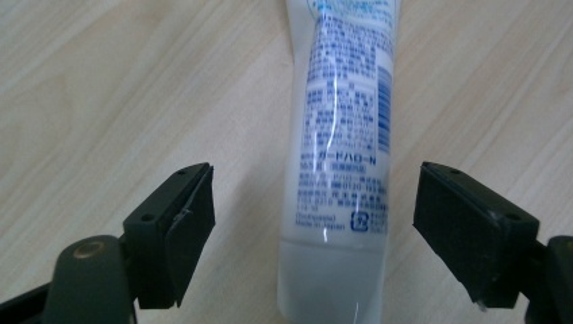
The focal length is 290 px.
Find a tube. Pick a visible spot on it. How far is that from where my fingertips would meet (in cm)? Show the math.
Where the fingertips would meet: at (311, 181), depth ~ 11.4 cm
Tube: at (341, 150), depth ~ 9.6 cm
Ahead = object depth - fingertip depth = 9.6 - 11.4 = -1.8 cm
Right of the fingertips ~ 0.8 cm
Down from the fingertips ~ -1.1 cm
Distance = sqrt(ahead**2 + right**2 + down**2) = sqrt((-1.8)**2 + 0.8**2 + (-1.1)**2) = 2.3 cm
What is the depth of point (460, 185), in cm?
7.8
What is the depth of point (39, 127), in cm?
13.5
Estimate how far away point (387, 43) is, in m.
0.113
